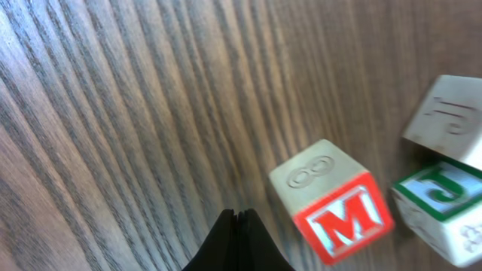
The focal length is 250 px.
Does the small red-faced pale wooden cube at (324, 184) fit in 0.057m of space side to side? Yes
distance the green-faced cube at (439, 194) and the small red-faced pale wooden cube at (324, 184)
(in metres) 0.059m
